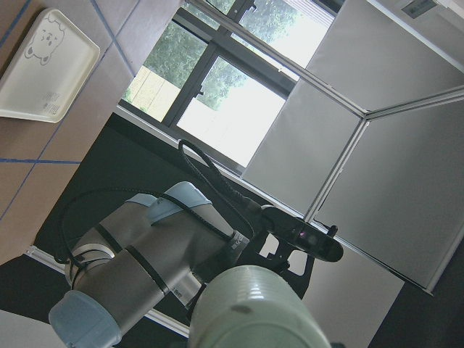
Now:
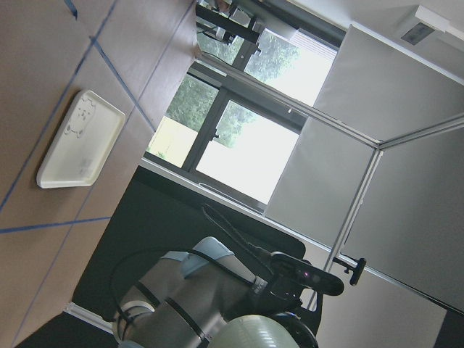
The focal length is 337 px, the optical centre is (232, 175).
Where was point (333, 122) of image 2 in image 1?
[322, 87]
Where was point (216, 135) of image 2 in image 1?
[201, 92]
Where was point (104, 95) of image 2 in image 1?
[74, 19]
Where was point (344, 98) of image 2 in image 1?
[336, 66]
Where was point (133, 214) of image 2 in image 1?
[107, 163]
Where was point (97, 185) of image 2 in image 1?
[64, 125]
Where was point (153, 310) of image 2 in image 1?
[112, 256]
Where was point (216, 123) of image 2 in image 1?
[202, 79]
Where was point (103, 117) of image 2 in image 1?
[73, 46]
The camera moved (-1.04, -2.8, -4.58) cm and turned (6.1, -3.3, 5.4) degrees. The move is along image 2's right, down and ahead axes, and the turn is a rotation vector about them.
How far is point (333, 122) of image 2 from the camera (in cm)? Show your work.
Match in image 1: (322, 87)
Lens distortion: small
With the camera's turn undone = (322, 87) rotated by (-6.1, 3.3, -5.4) degrees = (334, 114)
Disparity in y = 114 - 122 = -8 px, too small to triangulate
Estimated depth ≈ 148.0 cm
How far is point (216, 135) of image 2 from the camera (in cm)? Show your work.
Match in image 1: (201, 92)
Lens distortion: small
With the camera's turn undone = (201, 92) rotated by (-6.1, 3.3, -5.4) degrees = (215, 132)
Disparity in y = 132 - 135 = -3 px, too small to triangulate
Estimated depth ≈ 290.0 cm
